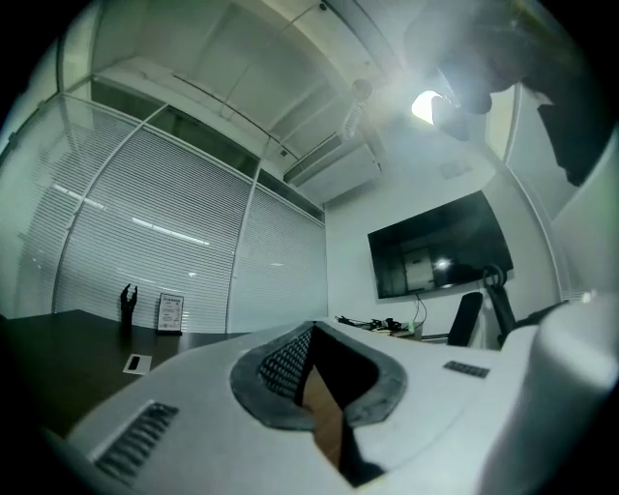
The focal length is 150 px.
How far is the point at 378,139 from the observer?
67.56 inches

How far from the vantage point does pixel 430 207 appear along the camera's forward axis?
1369 millimetres

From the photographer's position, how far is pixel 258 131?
5.505 feet

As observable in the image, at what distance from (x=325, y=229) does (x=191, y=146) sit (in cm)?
199.9

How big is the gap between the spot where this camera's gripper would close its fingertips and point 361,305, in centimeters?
169.4

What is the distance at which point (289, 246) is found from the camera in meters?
1.645

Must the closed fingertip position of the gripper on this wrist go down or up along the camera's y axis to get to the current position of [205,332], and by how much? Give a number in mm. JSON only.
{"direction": "down", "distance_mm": 532}

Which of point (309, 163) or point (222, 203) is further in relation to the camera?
point (309, 163)

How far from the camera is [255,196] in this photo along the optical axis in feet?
4.739

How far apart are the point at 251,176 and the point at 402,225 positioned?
5.542 ft

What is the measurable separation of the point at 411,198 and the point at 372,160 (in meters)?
0.664

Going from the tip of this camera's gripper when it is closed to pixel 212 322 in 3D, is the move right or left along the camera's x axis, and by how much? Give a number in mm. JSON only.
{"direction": "left", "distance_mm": 731}

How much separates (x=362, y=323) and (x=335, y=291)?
0.570m

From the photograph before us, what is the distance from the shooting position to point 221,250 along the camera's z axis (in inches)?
41.97

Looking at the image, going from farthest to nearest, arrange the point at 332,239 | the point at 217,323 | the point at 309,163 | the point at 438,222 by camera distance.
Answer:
the point at 332,239 → the point at 309,163 → the point at 438,222 → the point at 217,323

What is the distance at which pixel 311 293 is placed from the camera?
1717 mm

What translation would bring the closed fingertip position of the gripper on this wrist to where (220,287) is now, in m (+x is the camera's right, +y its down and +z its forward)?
(-0.713, 0.246, 0.874)

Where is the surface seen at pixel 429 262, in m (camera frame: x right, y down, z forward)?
(1.018, 0.122, 1.068)

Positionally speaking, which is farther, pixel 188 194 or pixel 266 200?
pixel 266 200

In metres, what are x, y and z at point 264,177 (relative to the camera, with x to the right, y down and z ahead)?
(-0.581, -0.859, 1.613)

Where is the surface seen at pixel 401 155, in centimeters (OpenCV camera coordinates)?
(133.5, -140.1, 176.8)

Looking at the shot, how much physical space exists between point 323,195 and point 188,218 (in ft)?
5.818

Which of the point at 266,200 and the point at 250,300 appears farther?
the point at 266,200

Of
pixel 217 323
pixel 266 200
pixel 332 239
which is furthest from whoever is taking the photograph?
pixel 332 239

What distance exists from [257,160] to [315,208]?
1112 millimetres

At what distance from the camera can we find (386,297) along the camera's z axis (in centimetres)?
127.9

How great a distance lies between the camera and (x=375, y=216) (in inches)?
71.88
